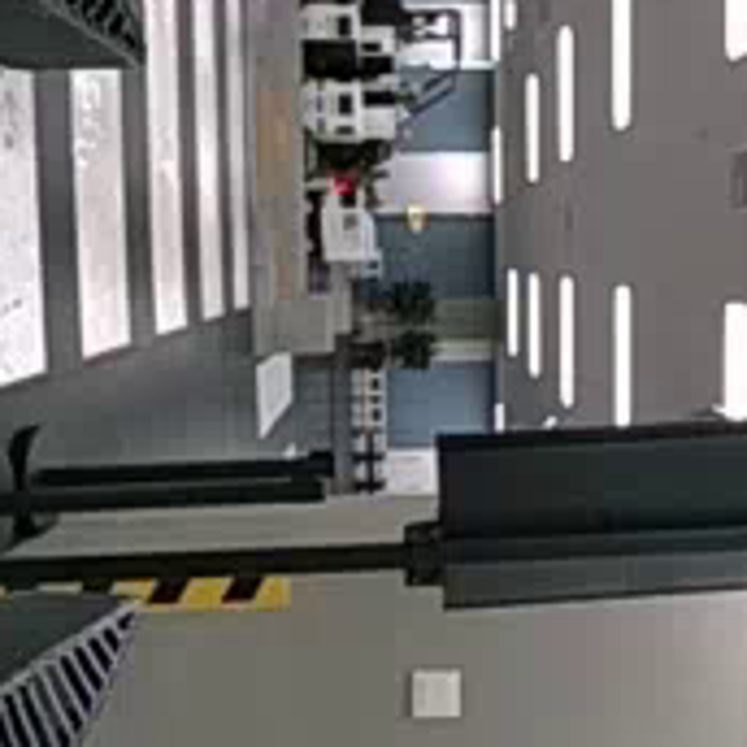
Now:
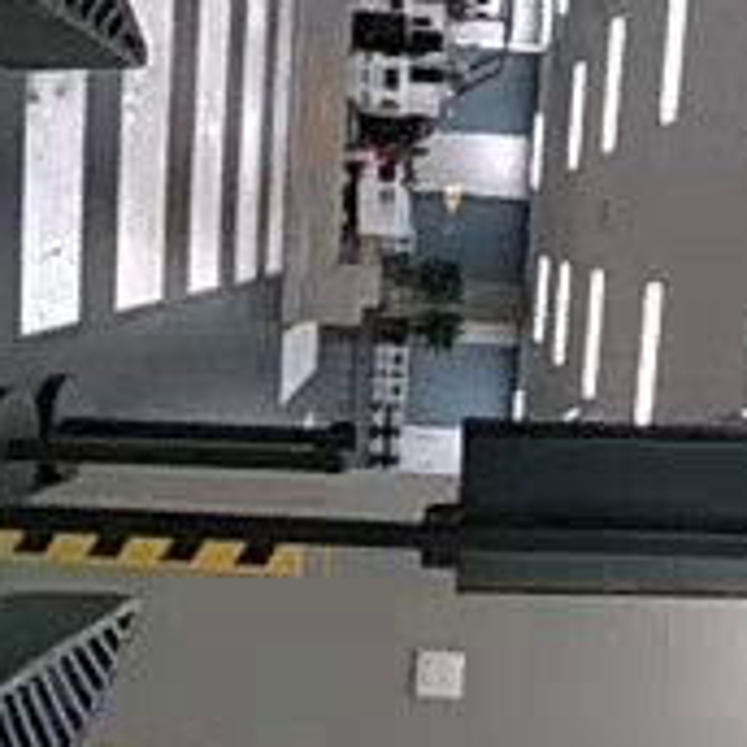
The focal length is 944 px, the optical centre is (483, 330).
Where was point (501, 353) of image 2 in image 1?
[478, 370]
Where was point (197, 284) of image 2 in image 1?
[165, 324]
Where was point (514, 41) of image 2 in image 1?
[465, 58]
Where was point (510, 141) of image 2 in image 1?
[469, 157]
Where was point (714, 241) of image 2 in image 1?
[677, 240]
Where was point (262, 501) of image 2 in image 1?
[246, 535]
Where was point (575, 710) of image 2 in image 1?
[574, 717]
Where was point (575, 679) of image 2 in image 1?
[572, 687]
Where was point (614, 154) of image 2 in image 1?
[572, 163]
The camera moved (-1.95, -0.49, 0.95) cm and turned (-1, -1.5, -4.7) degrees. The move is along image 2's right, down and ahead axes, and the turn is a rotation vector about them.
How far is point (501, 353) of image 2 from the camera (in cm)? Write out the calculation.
Match in image 1: (478, 370)
Lens distortion: small
With the camera's turn undone = (478, 370) rotated by (1, 1.5, 4.7) degrees = (500, 354)
Disparity in x = 500 − 501 = -1 px, too small to triangulate
Estimated depth ≈ 1157.6 cm
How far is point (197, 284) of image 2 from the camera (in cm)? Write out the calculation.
Match in image 1: (165, 324)
Lens distortion: small
With the camera's turn undone = (165, 324) rotated by (1, 1.5, 4.7) degrees = (194, 283)
Disparity in x = 194 − 197 = -3 px, too small to triangulate
Estimated depth ≈ 430.8 cm
